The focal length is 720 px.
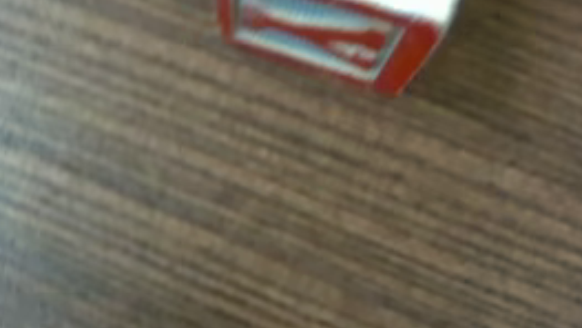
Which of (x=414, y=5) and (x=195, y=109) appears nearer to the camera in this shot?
(x=414, y=5)

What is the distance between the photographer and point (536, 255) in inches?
4.54

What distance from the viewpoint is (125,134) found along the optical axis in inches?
4.50

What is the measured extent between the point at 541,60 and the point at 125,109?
0.067 meters

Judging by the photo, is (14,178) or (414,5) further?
(14,178)

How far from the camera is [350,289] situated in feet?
0.370

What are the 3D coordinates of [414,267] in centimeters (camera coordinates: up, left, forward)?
(-1.6, -1.8, 11.4)

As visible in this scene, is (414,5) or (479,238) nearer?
(414,5)

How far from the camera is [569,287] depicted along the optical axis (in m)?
0.115

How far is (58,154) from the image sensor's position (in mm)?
113

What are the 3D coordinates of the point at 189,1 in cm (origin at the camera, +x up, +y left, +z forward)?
(2.7, 1.7, 11.9)

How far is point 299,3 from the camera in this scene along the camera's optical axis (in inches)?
3.69

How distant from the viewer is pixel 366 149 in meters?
0.117

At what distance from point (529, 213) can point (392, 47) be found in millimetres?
37

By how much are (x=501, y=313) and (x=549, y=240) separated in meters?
0.013

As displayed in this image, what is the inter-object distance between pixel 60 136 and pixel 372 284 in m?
0.055

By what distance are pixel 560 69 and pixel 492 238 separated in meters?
0.029

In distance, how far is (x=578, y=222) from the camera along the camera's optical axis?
0.116m

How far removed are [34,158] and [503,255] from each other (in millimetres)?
75

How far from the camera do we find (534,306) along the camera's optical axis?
4.48 inches

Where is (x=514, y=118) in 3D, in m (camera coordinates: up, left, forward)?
(0.007, -0.034, 0.119)
